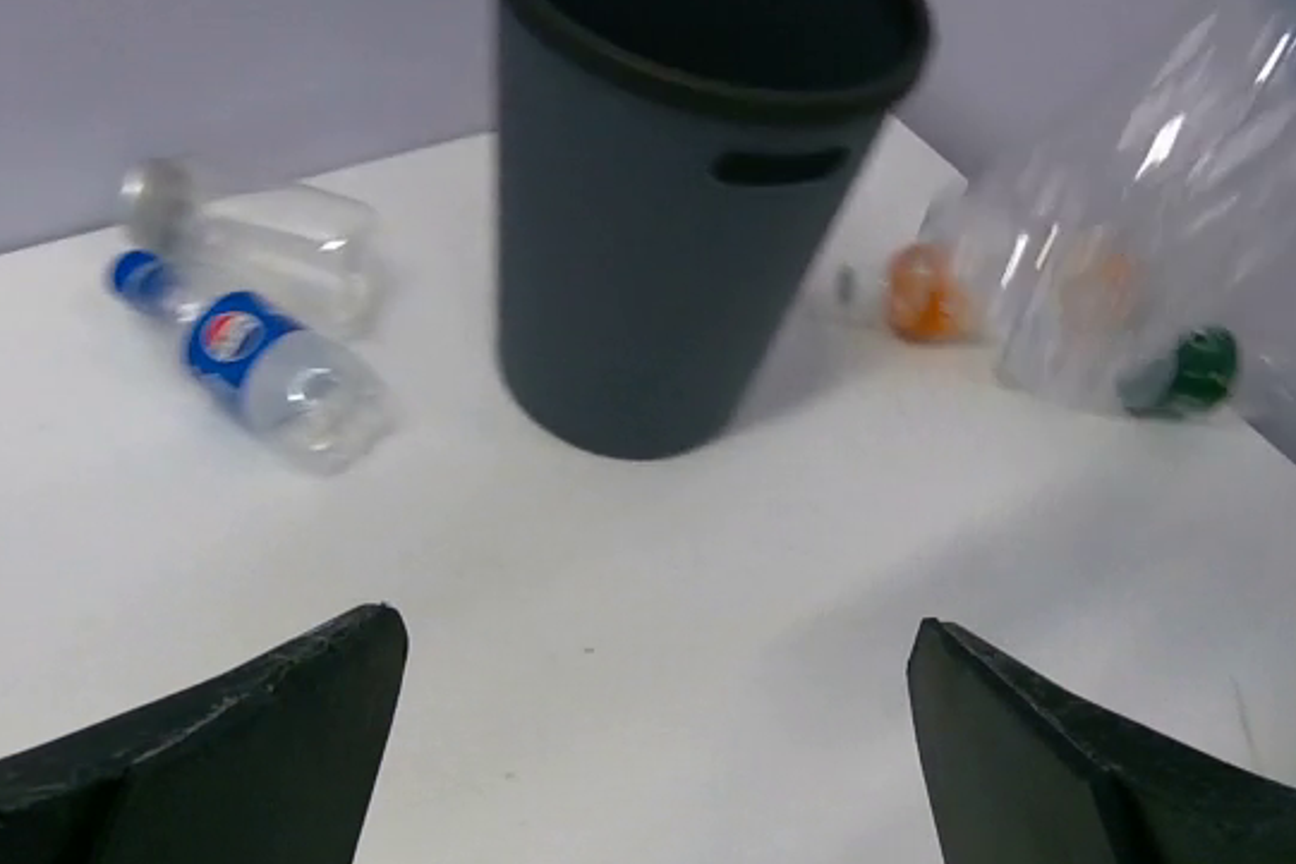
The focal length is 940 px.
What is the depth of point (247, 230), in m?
0.520
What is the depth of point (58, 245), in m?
0.535
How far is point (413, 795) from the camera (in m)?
0.416
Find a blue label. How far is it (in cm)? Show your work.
Position in the image: (240, 329)
Opposite edges: (199, 376), (267, 305)
Span in pixels = sqrt((267 - 199)^2 + (376 - 305)^2) = 98 px
Physical span: about 4.9 cm
Depth = focal length * physical span / span in pixels = 940 * 4.9 / 98 = 47.0 cm
